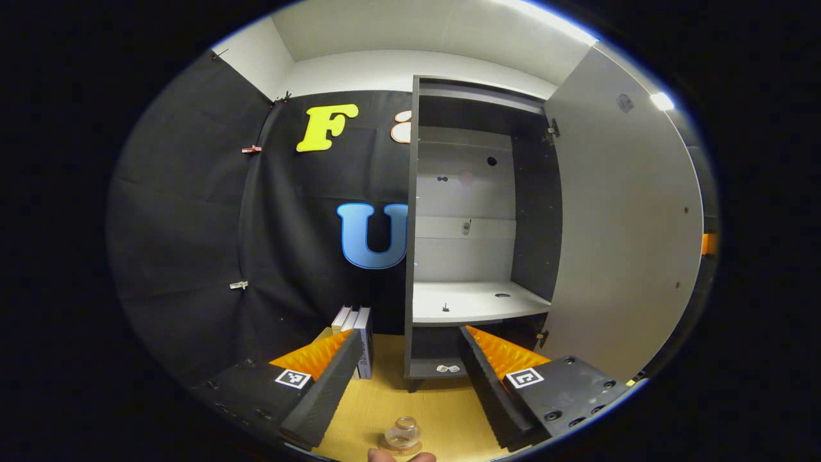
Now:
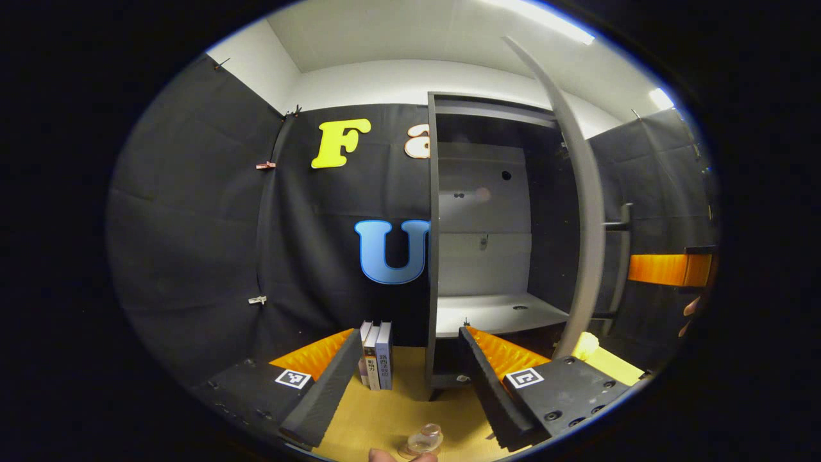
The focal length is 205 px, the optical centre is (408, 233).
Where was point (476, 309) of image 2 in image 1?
[457, 296]
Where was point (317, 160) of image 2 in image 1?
[303, 144]
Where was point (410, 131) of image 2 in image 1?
[398, 116]
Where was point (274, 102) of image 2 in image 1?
[264, 89]
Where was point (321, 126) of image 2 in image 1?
[308, 111]
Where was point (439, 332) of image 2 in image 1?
[416, 318]
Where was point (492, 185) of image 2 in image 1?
[477, 170]
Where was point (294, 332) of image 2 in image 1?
[275, 319]
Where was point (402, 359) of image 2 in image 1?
[382, 348]
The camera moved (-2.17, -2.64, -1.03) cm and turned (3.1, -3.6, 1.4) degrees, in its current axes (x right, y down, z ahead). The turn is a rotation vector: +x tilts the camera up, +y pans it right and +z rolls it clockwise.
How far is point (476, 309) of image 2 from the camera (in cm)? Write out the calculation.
Same point in image 1: (457, 296)
Lens distortion: too large to triangulate
Estimated depth: about 51.8 cm
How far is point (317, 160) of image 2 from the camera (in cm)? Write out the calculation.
Same point in image 1: (303, 144)
Lens distortion: too large to triangulate
Estimated depth: about 85.1 cm
